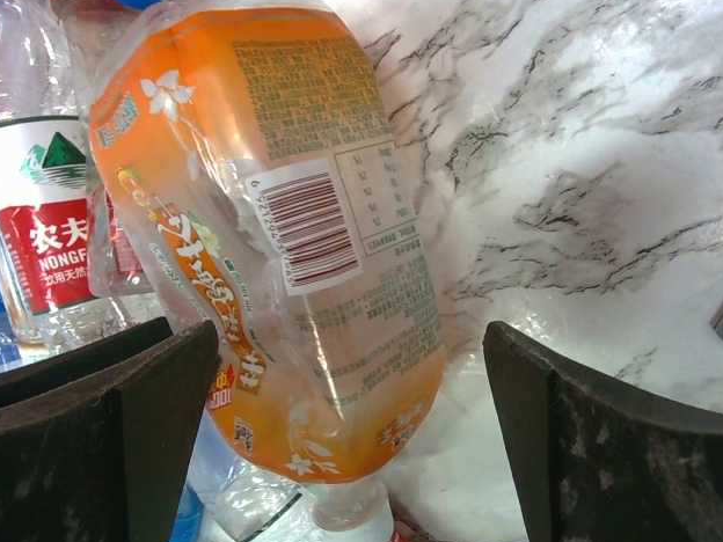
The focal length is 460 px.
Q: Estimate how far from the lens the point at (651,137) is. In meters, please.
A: 0.134 m, roughly.
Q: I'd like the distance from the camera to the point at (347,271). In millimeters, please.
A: Close to 124 mm.
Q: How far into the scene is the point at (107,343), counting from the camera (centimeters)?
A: Depth: 19.4 cm.
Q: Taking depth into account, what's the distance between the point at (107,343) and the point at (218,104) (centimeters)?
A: Looks like 13.2 cm.
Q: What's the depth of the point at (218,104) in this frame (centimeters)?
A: Depth: 11.2 cm.
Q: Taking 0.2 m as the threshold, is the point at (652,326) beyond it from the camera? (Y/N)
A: N
